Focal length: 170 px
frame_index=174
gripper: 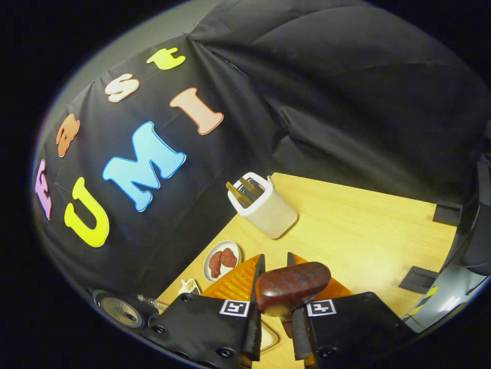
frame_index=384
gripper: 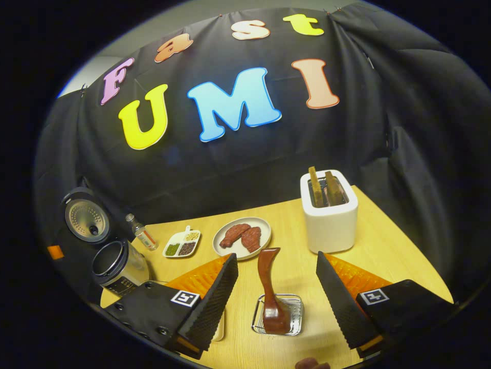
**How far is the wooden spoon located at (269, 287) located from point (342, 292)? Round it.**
~0.17 metres

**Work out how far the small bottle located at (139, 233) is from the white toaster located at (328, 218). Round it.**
~0.69 metres

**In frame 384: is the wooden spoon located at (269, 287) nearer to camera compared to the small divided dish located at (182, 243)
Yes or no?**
yes

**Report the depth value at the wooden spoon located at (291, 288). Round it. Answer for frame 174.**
~0.06 metres

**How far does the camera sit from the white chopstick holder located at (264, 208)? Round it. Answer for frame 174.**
~0.41 metres

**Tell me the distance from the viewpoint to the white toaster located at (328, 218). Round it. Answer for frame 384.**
~0.29 metres

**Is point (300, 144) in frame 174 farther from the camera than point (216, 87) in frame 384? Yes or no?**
yes

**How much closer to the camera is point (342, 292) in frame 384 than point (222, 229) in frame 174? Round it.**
0.66 metres

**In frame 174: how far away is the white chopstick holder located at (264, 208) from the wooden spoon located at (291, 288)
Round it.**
~0.36 metres

